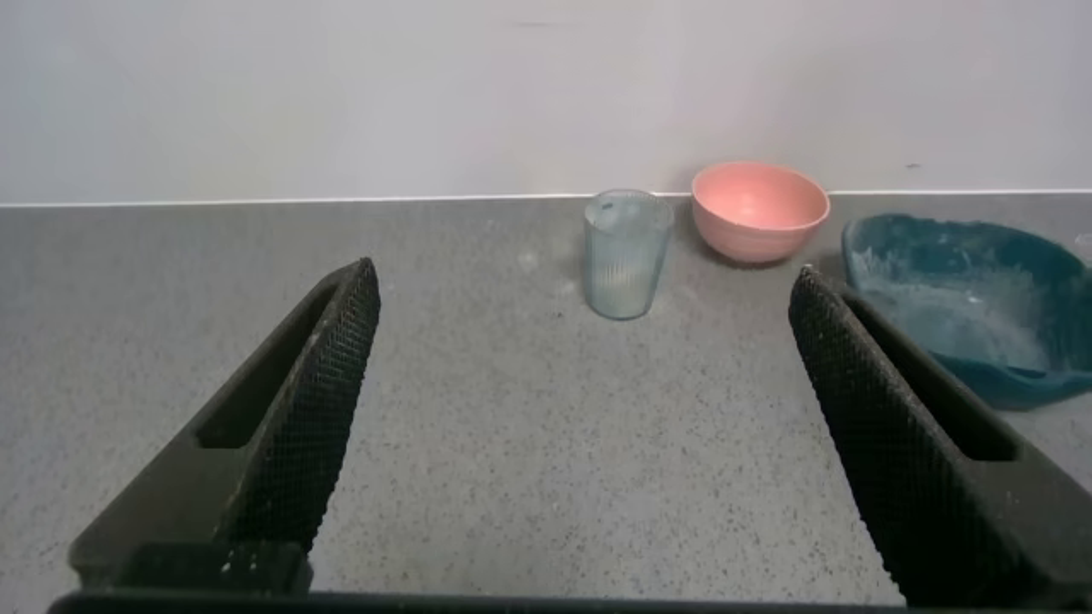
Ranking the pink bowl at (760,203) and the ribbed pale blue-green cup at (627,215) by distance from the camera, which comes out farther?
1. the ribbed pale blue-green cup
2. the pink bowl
2. the pink bowl
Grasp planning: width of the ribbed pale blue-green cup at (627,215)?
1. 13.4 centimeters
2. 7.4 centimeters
2. 7.4 centimeters
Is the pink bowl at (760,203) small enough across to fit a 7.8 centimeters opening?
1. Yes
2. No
2. No
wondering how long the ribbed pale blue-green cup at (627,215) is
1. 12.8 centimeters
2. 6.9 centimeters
1. 12.8 centimeters
